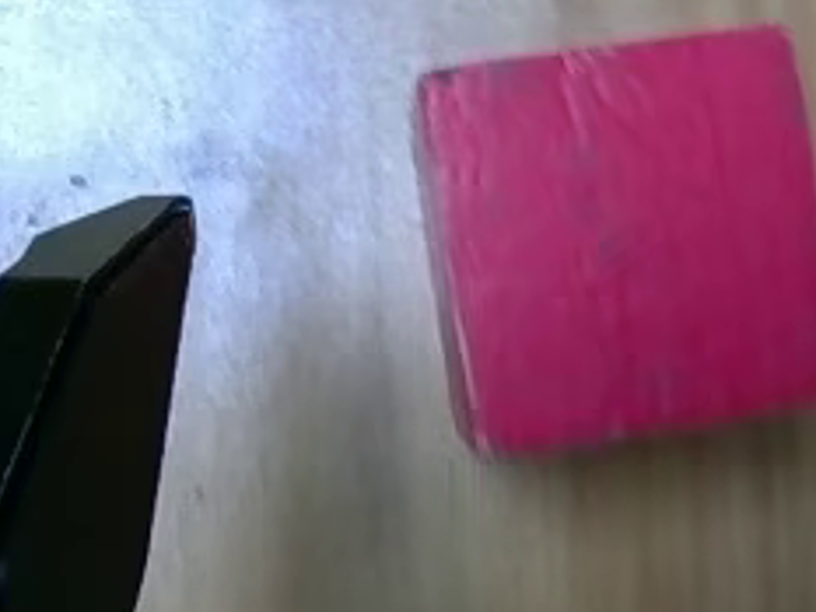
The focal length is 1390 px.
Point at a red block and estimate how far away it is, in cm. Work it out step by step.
Pixel: (635, 239)
Edge pixels: (599, 48), (661, 435)
Span in the image = sqrt((661 - 599)**2 + (435 - 48)**2) = 392 px
True span ~ 4.0 cm
Distance = focal length * true span / span in the image = 1390 * 4.0 / 392 = 14.2 cm
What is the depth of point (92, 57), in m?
0.181
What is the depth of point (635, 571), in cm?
16.8
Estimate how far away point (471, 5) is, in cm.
18.4
